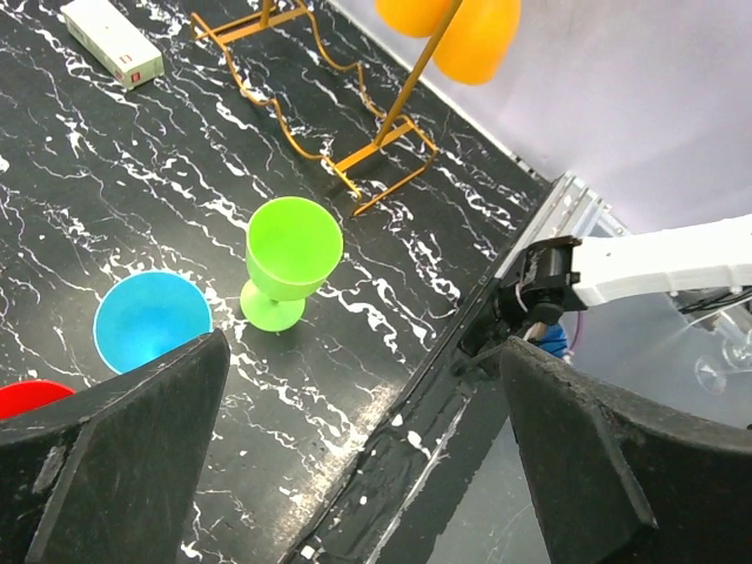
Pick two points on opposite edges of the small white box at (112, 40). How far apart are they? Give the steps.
Actual size ~ 6.0 cm
Endpoints: (96, 57), (130, 22)
Apparent size = sqrt((130 - 96)**2 + (57 - 22)**2) = 49 px
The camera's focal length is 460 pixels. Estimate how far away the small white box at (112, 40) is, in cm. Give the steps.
Distance from the camera = focal length * actual size / apparent size = 460 * 6.0 / 49 = 56.3 cm
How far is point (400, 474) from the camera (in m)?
0.518
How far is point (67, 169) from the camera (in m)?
0.519
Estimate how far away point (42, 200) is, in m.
0.500
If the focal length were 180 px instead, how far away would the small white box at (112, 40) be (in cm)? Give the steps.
Distance from the camera = focal length * actual size / apparent size = 180 * 6.0 / 49 = 22.0 cm
